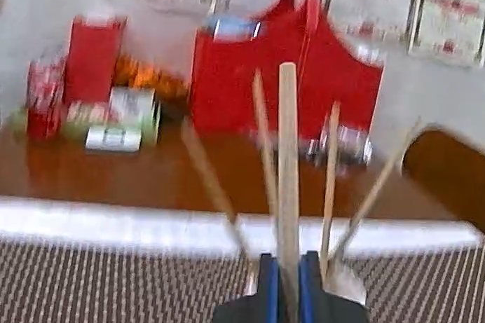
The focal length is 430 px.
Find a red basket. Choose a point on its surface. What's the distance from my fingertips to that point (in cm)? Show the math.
Where the fingertips would meet: pixel (282, 271), depth ≈ 13.1 cm
Red basket: pixel (294, 36), depth ≈ 85.2 cm
Forward = object depth - fingertip depth = 85.2 - 13.1 = 72.1 cm
Right of the fingertips ≈ 2.2 cm
Down from the fingertips ≈ -28.3 cm
Distance = √(forward² + right² + down²) = √(72.1² + 2.2² + (-28.3)²) = 77.5 cm
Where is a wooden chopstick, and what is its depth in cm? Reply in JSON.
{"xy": [204, 168], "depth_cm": 70.0}
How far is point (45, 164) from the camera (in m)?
0.597
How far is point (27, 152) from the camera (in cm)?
61.8
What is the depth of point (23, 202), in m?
0.479
